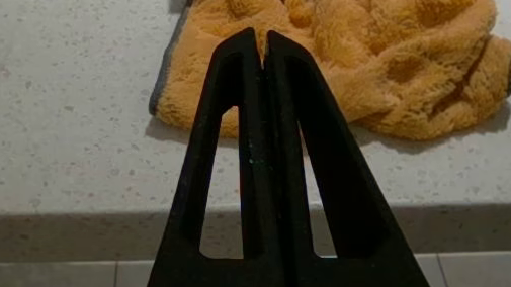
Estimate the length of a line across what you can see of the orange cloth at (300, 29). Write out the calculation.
Physical span ≈ 17.6 cm
Edges: (178, 24), (507, 40)
Span in pixels = sqrt((507 - 178)^2 + (40 - 24)^2) = 329 px
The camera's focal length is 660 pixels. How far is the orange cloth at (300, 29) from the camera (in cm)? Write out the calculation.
Depth = focal length * physical span / span in pixels = 660 * 17.6 / 329 = 35.3 cm
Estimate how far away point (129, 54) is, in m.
0.372
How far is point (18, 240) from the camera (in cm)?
29.9
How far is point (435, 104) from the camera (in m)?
0.318
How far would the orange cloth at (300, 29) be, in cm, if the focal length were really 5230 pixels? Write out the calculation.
Depth = focal length * physical span / span in pixels = 5230 * 17.6 / 329 = 279.8 cm
